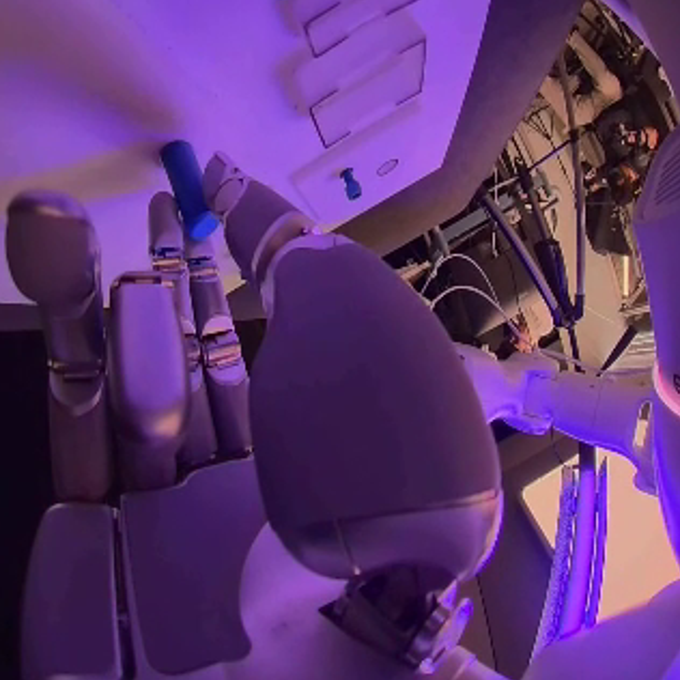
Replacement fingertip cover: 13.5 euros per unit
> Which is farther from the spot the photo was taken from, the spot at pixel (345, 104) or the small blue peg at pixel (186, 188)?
the spot at pixel (345, 104)
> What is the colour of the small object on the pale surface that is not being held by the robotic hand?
The small object is blue.
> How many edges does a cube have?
A cube has twelve edges.
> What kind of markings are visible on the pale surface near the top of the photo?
Dark, partial rectangular outlines
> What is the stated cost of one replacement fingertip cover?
The stated cost of one replacement fingertip cover is 13.5 euros.
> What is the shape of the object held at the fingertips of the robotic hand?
The object held at the fingertips is cylindrical.
